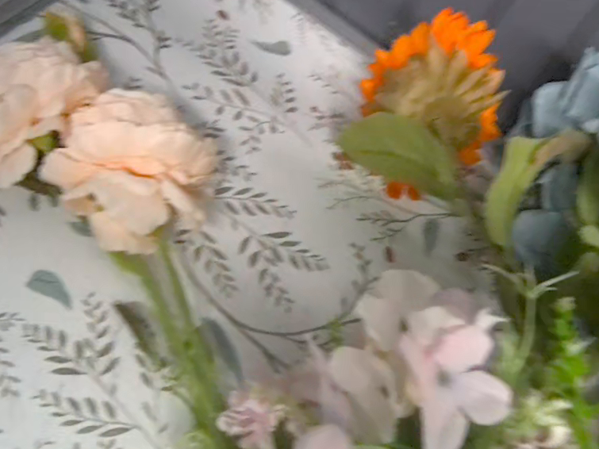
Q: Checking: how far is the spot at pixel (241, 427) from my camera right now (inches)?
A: 8.9 in
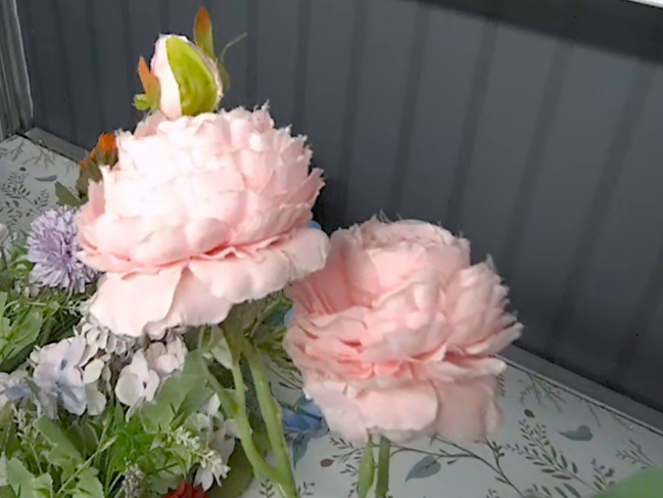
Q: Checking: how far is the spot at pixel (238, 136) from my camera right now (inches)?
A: 7.2 in
